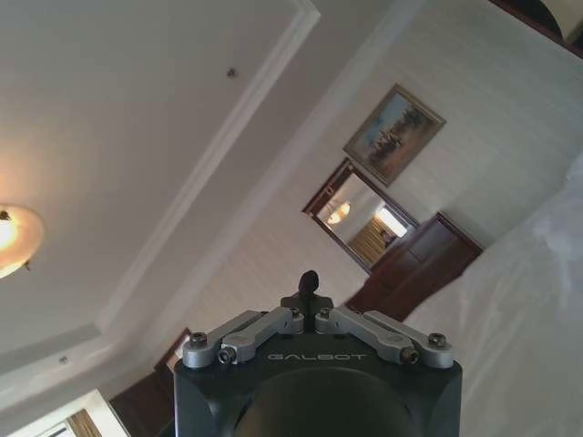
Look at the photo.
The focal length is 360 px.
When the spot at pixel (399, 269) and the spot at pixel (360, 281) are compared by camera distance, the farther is the spot at pixel (360, 281).
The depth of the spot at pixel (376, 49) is 3.5 metres.
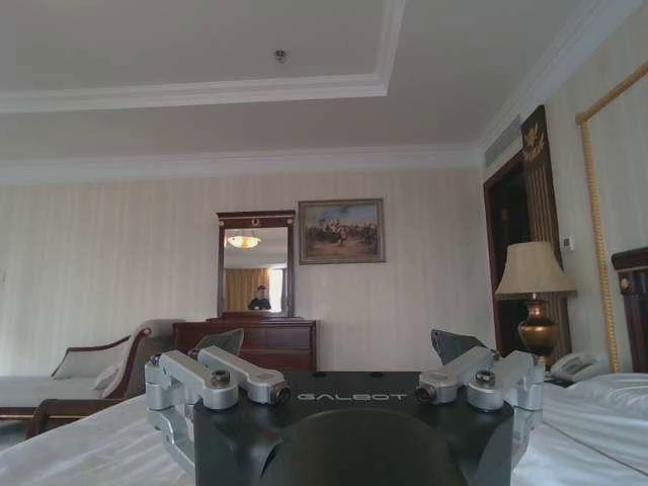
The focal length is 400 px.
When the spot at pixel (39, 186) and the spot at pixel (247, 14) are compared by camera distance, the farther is the spot at pixel (39, 186).
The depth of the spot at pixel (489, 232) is 3.6 metres.
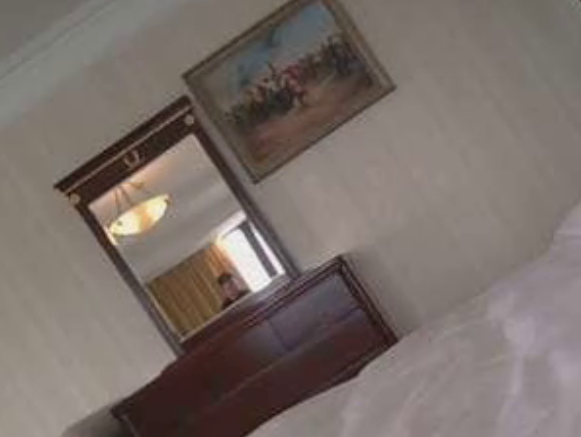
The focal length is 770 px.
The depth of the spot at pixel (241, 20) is 3.7 metres.
